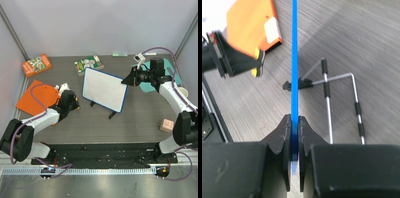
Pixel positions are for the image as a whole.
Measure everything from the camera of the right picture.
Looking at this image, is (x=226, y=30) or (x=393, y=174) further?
(x=226, y=30)

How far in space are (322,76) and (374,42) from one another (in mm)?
129

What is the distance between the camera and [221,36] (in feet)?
1.093

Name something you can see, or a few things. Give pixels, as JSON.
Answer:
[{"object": "wire stand", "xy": [355, 92]}]

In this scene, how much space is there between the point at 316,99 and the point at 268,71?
0.603 feet

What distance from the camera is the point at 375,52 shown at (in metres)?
0.332

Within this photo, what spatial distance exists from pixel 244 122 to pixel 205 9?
19.68 inches

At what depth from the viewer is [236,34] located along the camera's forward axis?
59.6 centimetres

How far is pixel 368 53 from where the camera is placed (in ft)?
1.109

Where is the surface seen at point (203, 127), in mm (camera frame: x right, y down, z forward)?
(-353, 102, 572)

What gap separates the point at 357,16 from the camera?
370 mm

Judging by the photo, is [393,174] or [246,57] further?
[246,57]

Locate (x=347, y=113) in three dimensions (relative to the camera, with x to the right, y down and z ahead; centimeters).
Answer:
(9.5, 2.9, 33.4)

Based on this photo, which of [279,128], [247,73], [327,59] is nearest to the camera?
[279,128]

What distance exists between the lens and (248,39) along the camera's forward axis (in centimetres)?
54.1

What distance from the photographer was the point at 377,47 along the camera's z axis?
33.2 centimetres

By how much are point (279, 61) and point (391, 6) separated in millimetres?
293

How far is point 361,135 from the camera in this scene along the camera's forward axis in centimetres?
30.9
